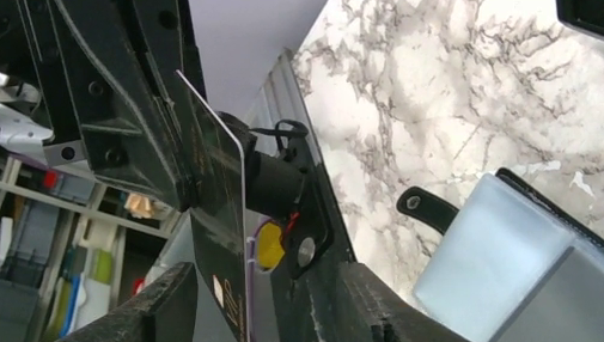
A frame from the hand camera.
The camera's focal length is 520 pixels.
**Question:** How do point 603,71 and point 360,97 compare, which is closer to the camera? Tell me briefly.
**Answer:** Comparing how far point 603,71 and point 360,97 are from the camera, the nearer is point 603,71.

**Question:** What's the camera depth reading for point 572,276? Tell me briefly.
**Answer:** Seen from the camera, point 572,276 lies at a depth of 25.3 centimetres.

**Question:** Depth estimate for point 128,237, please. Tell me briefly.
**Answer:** Point 128,237 is at a depth of 267.5 centimetres.

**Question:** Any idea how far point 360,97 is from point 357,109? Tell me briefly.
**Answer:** Point 360,97 and point 357,109 sit about 1.3 centimetres from each other.

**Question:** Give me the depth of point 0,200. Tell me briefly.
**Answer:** The range from the camera to point 0,200 is 248.8 centimetres.

